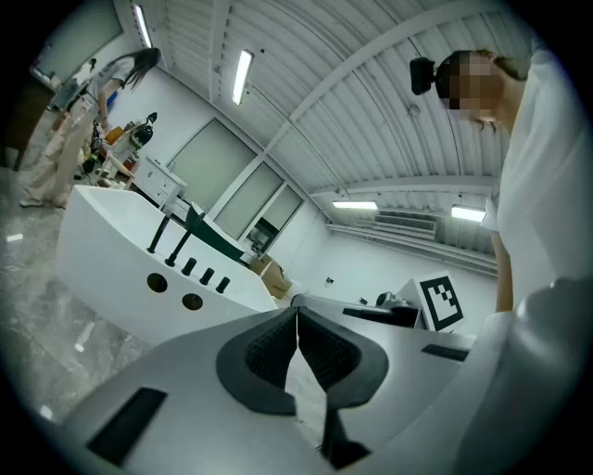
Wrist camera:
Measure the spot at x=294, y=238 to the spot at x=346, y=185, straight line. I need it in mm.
Measured in 3D, the distance from the spot at x=294, y=238 to the spot at x=346, y=185 is 2138 millimetres.
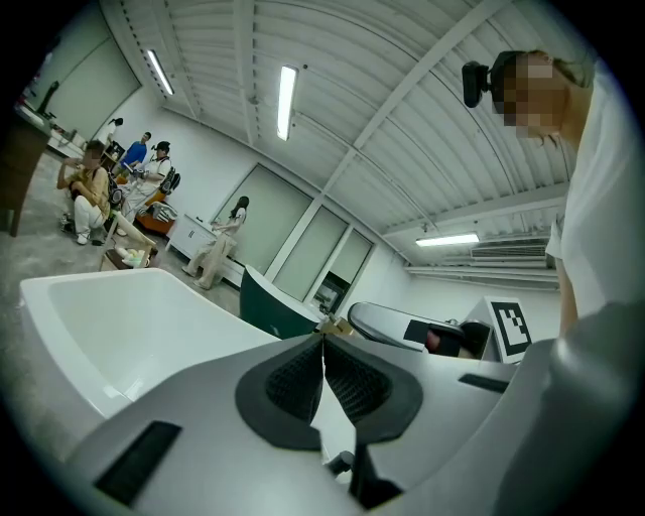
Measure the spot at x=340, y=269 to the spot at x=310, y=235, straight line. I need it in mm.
Measured in 3D, the distance from the spot at x=340, y=269 to the spot at x=310, y=235 is 1043 millimetres.
